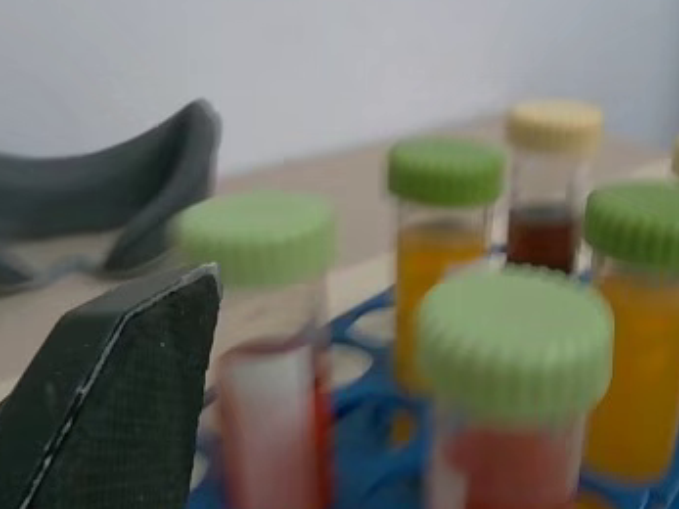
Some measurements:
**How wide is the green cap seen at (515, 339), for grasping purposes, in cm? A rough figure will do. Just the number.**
3

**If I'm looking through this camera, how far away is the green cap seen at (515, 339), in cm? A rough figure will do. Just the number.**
13

